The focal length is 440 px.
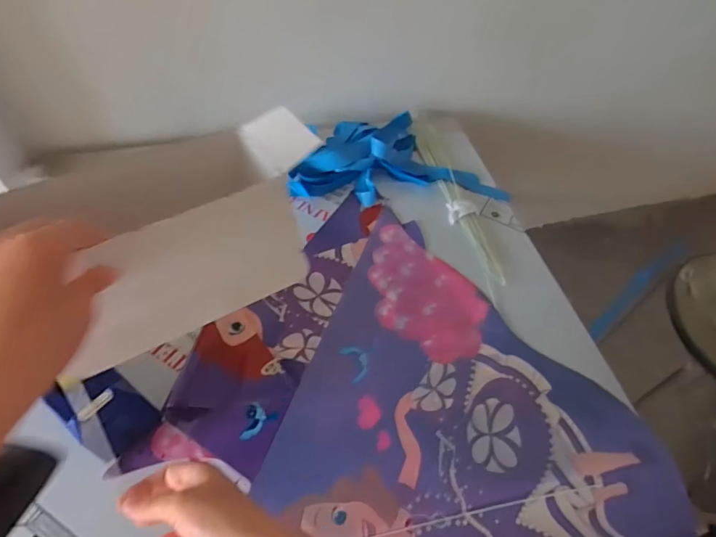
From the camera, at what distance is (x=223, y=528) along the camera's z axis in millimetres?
307

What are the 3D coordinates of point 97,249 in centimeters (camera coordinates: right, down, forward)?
(-18.6, -1.3, 32.7)

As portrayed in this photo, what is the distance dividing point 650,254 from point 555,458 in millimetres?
936

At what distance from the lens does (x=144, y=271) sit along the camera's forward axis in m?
0.355

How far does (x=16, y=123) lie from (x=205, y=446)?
0.677 metres

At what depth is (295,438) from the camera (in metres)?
0.522

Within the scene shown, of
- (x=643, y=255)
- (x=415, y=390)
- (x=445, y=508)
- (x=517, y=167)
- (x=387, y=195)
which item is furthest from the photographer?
(x=517, y=167)

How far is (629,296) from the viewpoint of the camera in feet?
4.070

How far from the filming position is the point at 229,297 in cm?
39.3

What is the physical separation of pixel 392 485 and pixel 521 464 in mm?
151

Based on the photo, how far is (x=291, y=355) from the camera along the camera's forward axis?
0.585m

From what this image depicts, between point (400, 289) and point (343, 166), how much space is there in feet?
0.864

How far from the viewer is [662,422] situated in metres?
1.200

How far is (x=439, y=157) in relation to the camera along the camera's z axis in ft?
2.742

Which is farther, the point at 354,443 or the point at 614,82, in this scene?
the point at 614,82

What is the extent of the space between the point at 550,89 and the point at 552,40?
0.506ft

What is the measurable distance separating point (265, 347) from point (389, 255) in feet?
0.770

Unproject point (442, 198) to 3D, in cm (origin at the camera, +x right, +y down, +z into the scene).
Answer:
(14.7, -12.2, 76.3)

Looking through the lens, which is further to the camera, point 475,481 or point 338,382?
point 338,382

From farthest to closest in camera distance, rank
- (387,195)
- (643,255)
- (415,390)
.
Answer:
(643,255) > (387,195) > (415,390)

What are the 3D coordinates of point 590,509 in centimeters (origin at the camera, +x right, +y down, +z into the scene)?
(26.1, 26.9, 48.3)

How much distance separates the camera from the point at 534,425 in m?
0.531
